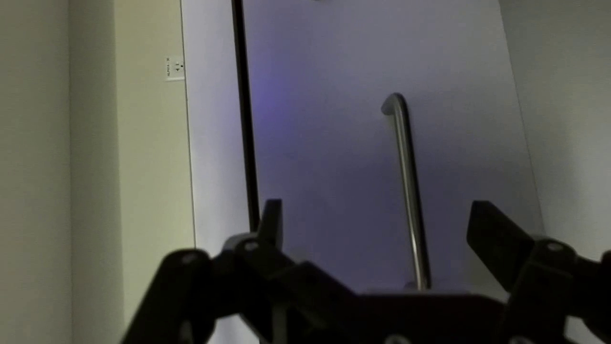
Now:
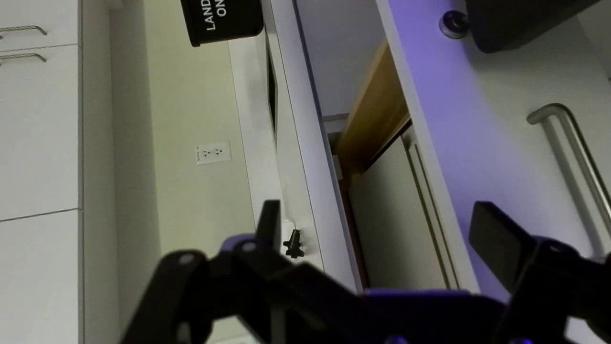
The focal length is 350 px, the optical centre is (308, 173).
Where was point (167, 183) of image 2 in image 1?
[131, 99]
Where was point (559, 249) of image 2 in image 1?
on the gripper
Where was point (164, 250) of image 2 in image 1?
[124, 181]
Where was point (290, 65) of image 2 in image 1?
out of view
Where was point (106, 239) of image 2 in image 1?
[41, 162]
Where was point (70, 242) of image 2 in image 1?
out of view
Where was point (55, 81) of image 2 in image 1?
out of view
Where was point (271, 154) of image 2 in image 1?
hidden
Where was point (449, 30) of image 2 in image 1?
out of view
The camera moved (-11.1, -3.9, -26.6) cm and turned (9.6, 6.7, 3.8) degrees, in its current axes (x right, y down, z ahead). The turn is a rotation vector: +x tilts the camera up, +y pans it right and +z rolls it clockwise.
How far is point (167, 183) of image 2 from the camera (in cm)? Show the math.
In image 1: (131, 99)
Lens distortion: small
Without the rotation = (131, 99) rotated by (-9.6, -6.7, -3.8) degrees = (77, 169)
Parallax in x = 77 - 167 = -90 px
Pixels from centre = 77 - 308 = -231 px
Depth = (focal length * move right - pixels from centre * move ahead) / parallax = (350 * (-11.1) - (-231) * (-26.6)) / (-90) = (-3885 - 6144.6) / (-90) = -10029.6 / (-90) = 111.4 cm
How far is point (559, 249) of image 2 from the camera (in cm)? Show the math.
In image 1: it moves with the camera, so can't triangulate
Depth ≈ 11.4 cm
